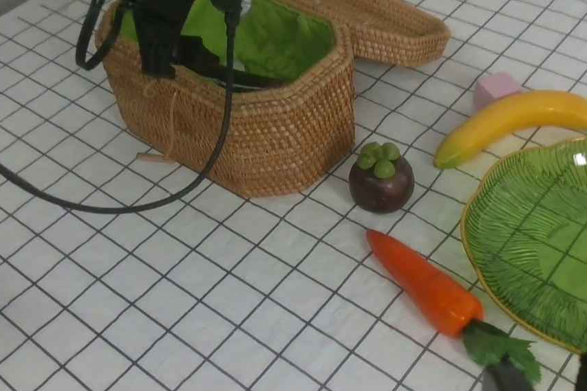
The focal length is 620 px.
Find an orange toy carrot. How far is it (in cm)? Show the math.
Position in the image: (447, 304)
Edge pixels: (367, 241), (538, 381)
Span in pixels = sqrt((538 - 367)**2 + (381 - 241)**2) = 221 px
Real span ~ 19.1 cm
Depth = focal length * real span / span in pixels = 620 * 19.1 / 221 = 53.6 cm
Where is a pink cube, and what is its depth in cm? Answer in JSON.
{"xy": [497, 84], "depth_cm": 67.8}
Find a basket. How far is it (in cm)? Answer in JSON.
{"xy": [292, 122], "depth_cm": 57.3}
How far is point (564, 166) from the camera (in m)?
0.612
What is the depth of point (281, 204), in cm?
63.9
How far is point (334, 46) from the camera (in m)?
0.611
